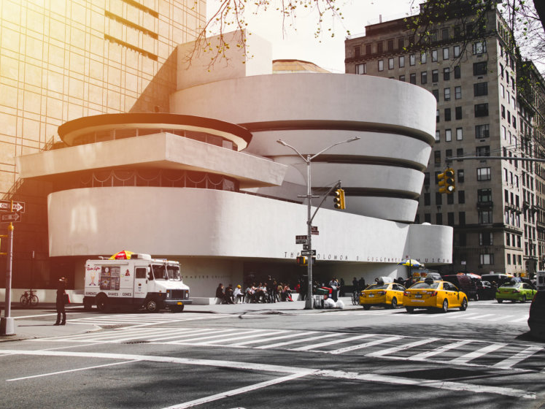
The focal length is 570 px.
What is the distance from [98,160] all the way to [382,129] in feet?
115

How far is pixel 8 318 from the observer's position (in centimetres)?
1854

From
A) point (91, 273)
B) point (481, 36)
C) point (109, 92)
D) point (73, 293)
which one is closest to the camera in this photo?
point (481, 36)

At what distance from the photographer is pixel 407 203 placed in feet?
229

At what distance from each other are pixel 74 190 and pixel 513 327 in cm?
3272

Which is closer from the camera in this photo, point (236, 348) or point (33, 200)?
point (236, 348)

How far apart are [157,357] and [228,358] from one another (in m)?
1.60

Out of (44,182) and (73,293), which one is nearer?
(73,293)

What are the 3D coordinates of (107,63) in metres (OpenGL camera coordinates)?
(-16.99, 14.48, -58.77)

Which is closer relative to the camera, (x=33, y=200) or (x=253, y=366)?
(x=253, y=366)

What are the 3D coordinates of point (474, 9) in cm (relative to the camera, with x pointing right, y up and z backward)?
(469, 453, -1309)

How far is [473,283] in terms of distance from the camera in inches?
1729

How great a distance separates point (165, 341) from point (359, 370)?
22.7 feet

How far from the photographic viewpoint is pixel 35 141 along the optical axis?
167ft

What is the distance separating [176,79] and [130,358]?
59.6 metres

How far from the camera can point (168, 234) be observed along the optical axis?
41075 millimetres

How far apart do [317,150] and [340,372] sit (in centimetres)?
5286

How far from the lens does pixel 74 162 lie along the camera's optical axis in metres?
42.7

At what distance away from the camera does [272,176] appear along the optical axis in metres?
48.7

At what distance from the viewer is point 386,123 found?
63910mm

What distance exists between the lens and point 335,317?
25.3 metres

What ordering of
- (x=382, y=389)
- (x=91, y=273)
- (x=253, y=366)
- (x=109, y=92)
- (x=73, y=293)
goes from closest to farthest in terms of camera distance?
(x=382, y=389) < (x=253, y=366) < (x=91, y=273) < (x=73, y=293) < (x=109, y=92)

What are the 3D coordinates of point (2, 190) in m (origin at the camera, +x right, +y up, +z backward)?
(-22.51, 1.13, -47.71)
